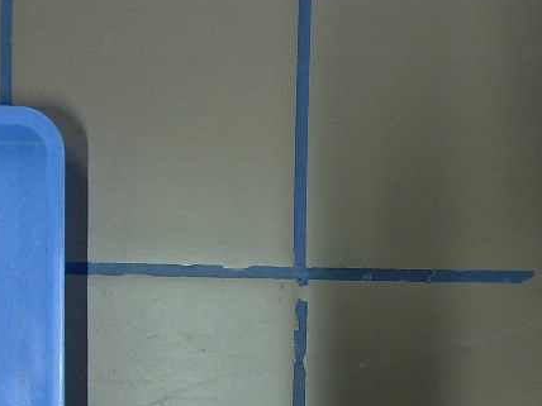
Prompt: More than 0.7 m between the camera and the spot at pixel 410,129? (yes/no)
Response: No

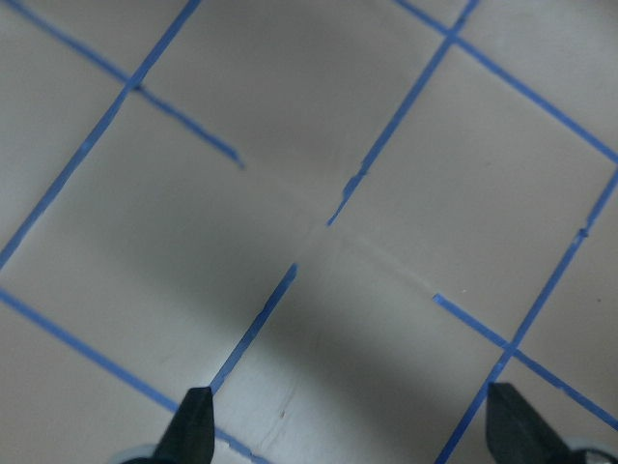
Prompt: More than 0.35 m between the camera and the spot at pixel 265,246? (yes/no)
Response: Yes

